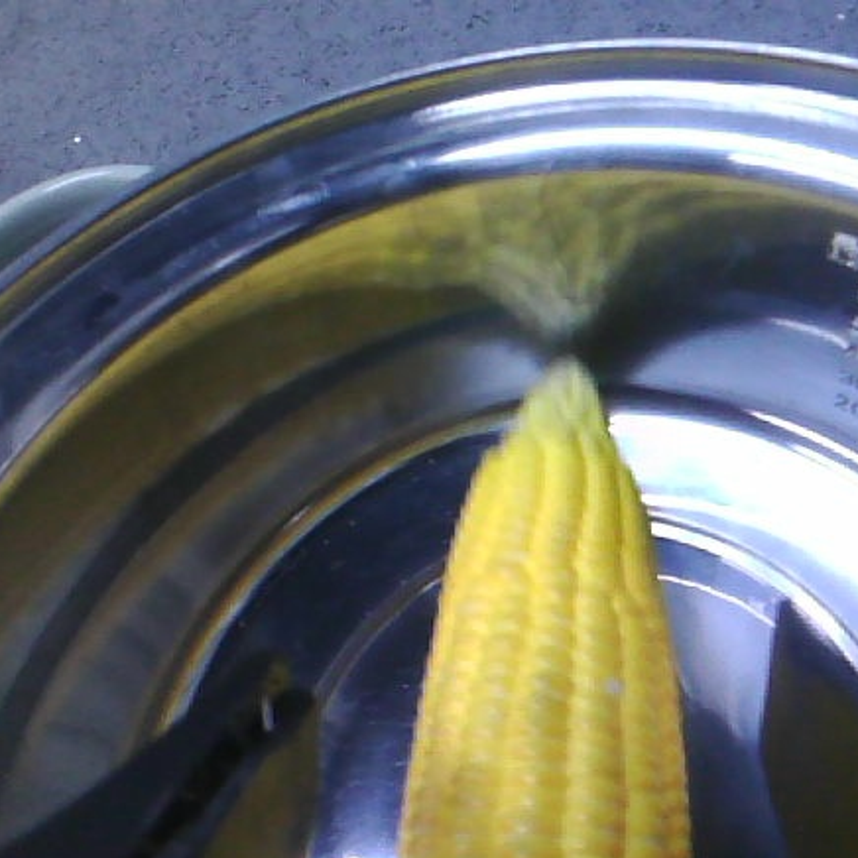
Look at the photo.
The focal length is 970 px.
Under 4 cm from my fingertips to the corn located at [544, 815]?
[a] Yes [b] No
[a] Yes

